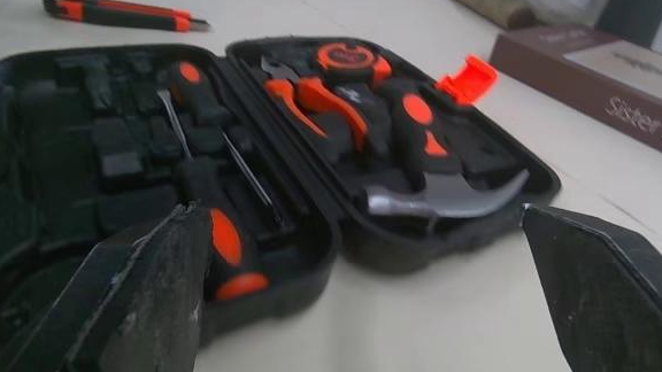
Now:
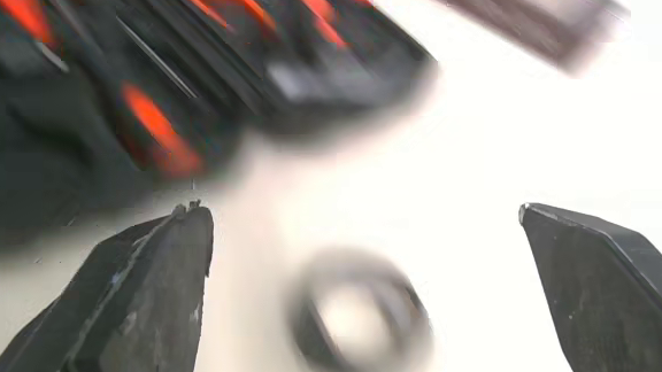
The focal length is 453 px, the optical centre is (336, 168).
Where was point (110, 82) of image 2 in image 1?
[192, 187]
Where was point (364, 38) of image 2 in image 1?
[469, 146]
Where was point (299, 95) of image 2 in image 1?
[383, 205]
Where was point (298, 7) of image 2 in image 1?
[397, 113]
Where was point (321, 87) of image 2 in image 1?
[412, 199]
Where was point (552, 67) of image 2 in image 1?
out of view
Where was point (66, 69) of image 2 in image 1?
[154, 172]
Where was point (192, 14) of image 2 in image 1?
[286, 120]
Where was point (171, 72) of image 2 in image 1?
[253, 179]
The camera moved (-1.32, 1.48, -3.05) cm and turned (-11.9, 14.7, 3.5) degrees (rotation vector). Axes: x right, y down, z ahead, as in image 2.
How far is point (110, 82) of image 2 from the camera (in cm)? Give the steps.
In image 1: (192, 187)
Lens distortion: small
Corrected for the turn = (192, 187) rotated by (11.9, -14.7, -3.5) degrees = (45, 102)
Shift in x = 45 - 110 = -65 px
Pixels from centre = 45 - 336 = -291 px
Depth = (focal length * move right - pixels from centre * move ahead) / shift = (453 * (-1.32) - (-291) * (-3.05)) / (-65) = (-597.96 - 887.55) / (-65) = -1485.51 / (-65) = 22.9 cm
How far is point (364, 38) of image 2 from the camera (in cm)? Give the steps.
In image 1: (469, 146)
Lens distortion: small
Corrected for the turn = (469, 146) rotated by (11.9, -14.7, -3.5) degrees = (347, 47)
Shift in x = 347 - 364 = -17 px
Pixels from centre = 347 - 336 = 11 px
Depth = (focal length * move right - pixels from centre * move ahead) / shift = (453 * (-1.32) - 11 * (-3.05)) / (-17) = (-597.96 - (-33.55)) / (-17) = -564.41 / (-17) = 33.2 cm
